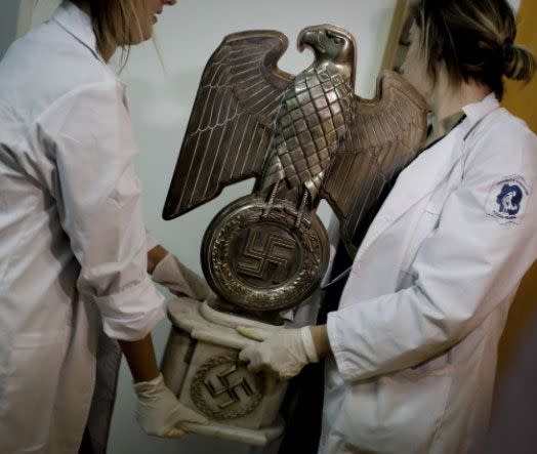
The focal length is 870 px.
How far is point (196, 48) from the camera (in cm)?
188.7
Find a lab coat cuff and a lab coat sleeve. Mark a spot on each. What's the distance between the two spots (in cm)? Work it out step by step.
Lab coat cuff: at (131, 312), depth: about 132.9 cm
Lab coat sleeve: at (102, 206), depth: about 125.5 cm
Gap in the image plane: about 16.2 cm
Depth gap = 132.9 - 125.5 = 7.4 cm
Straight-line distance = sqrt(gap in the image plane^2 + depth gap^2) = sqrt(16.2^2 + 7.4^2) = 17.8 cm
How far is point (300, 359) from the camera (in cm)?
150.4
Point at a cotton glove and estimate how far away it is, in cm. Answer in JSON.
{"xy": [279, 351], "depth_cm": 149.9}
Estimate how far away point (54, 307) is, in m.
1.325
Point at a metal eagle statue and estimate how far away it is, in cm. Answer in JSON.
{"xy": [296, 131], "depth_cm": 151.4}
